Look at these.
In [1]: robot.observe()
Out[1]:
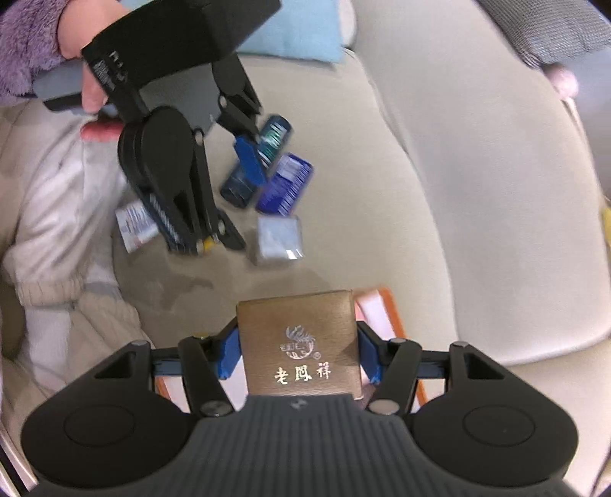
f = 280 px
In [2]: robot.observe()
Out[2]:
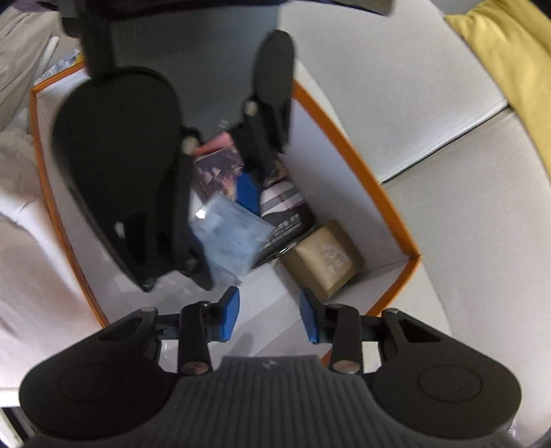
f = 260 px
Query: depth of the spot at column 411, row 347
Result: 6.1 cm
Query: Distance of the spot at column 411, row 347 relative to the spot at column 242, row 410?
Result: 4.9 cm
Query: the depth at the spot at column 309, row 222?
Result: 27.1 cm
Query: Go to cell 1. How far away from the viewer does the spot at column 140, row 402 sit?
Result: 5.2 cm
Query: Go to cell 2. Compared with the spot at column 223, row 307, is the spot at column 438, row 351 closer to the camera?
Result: yes
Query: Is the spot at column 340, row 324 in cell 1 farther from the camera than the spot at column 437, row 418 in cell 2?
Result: yes
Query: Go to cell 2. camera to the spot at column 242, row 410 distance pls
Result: 4.3 cm
